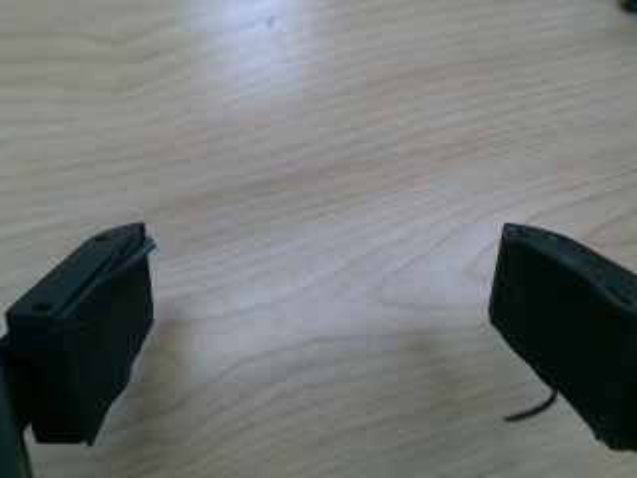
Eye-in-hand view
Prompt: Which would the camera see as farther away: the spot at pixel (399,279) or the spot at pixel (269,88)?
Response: The spot at pixel (269,88)

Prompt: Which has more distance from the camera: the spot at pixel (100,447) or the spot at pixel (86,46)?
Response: The spot at pixel (86,46)

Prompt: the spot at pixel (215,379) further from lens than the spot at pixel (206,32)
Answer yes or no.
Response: No

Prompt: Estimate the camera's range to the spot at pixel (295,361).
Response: 10.7 centimeters

